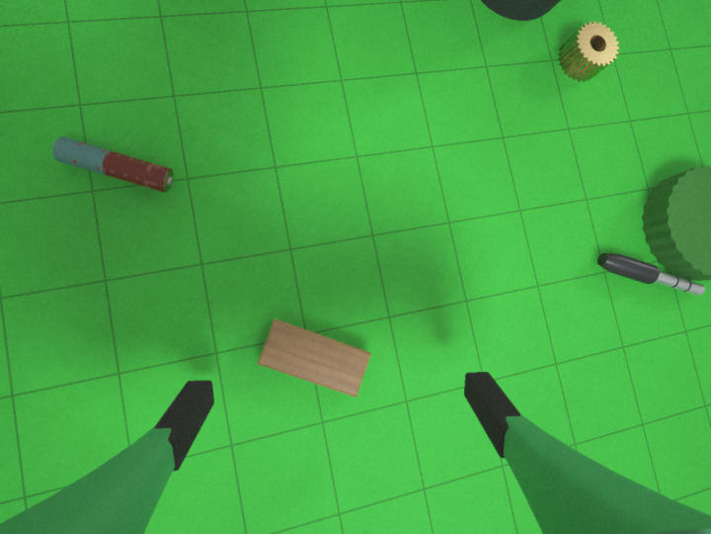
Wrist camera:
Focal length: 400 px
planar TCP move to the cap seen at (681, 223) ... 17.1 cm to the right, 5.6 cm up
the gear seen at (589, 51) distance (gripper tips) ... 20.4 cm
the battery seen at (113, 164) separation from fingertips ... 12.8 cm
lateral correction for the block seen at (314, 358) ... 1.1 cm to the left
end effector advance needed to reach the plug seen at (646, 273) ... 4.6 cm
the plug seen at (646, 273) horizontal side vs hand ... Right
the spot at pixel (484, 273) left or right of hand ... Right
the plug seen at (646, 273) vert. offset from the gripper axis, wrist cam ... 3.2 cm up
